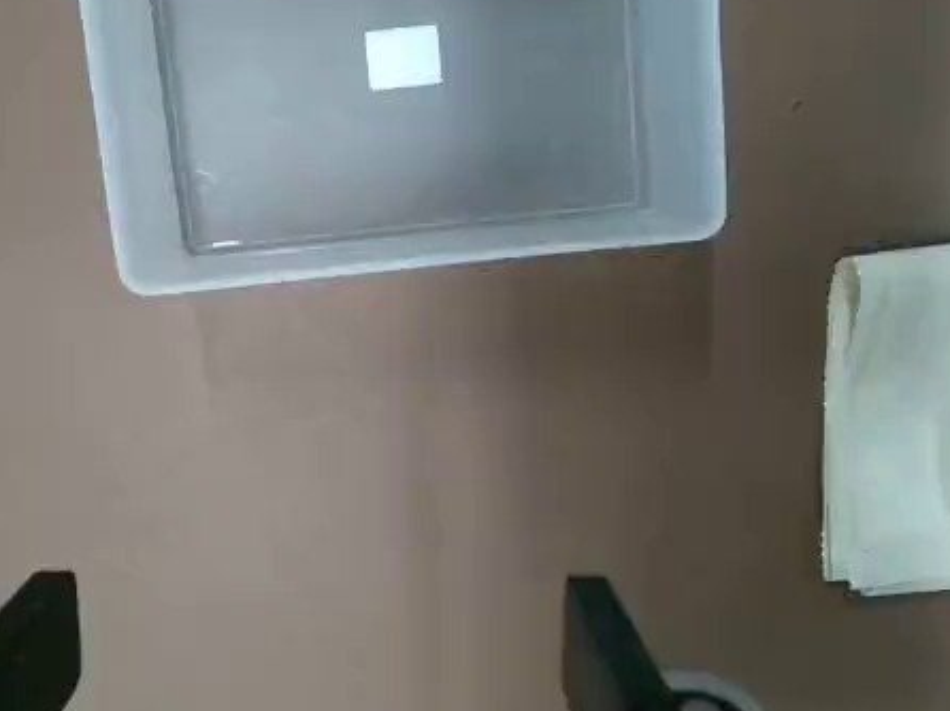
### Say how far the tool tip is from the box located at (410, 250).
1: 65.3 cm
2: 33.0 cm
2

